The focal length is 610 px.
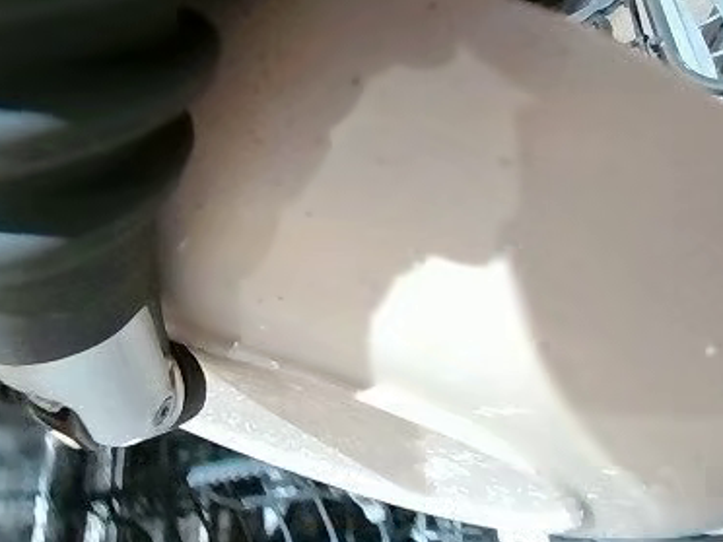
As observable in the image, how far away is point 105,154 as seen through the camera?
6.4 centimetres

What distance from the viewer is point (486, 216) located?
9.8 centimetres

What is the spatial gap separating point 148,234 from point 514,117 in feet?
0.17

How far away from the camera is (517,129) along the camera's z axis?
91mm

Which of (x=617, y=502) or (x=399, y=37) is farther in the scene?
(x=617, y=502)

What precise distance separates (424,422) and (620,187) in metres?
0.05

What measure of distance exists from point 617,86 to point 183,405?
0.10 m

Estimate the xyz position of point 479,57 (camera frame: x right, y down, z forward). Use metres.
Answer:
(0.014, -0.027, 0.085)

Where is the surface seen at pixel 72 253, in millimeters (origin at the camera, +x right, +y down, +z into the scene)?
(-33, -2, 68)

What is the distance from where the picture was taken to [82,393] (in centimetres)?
9.9

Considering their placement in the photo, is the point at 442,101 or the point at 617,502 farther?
the point at 617,502

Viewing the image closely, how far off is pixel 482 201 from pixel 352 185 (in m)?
0.02

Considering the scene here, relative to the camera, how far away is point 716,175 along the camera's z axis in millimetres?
93

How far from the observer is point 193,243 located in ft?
0.33

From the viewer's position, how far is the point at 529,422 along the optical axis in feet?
0.34

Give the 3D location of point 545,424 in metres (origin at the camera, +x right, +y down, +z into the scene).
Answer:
(0.030, 0.026, 0.105)

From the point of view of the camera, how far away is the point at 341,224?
3.81 inches

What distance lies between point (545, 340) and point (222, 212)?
54 mm

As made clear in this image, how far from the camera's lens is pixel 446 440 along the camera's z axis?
11.9 cm

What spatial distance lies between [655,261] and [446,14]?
0.05m
